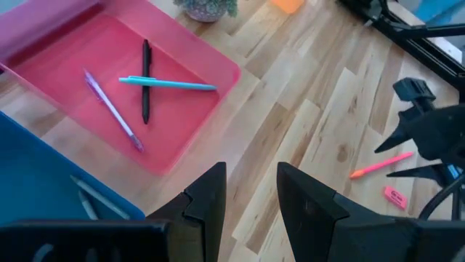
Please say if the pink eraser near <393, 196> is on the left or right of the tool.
From what I can see, right.

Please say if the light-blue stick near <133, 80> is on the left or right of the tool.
From what I can see, left.

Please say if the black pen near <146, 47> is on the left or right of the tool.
From what I can see, left.

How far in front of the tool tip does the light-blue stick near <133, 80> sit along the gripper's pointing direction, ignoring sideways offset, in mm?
241 mm forward.

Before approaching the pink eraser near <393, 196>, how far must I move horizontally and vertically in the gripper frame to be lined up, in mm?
It's 276 mm right and 195 mm down in the gripper's frame.

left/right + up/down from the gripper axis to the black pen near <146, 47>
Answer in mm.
Aligning the claw with the black pen near <146, 47> in the gripper's own frame takes 150 mm left and 56 mm up.

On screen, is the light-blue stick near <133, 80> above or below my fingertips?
The light-blue stick near <133, 80> appears above the fingertips in the picture.

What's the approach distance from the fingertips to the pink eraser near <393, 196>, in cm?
26.1 cm or so.

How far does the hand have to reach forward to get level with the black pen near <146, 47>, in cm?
The black pen near <146, 47> is 29.6 cm ahead.

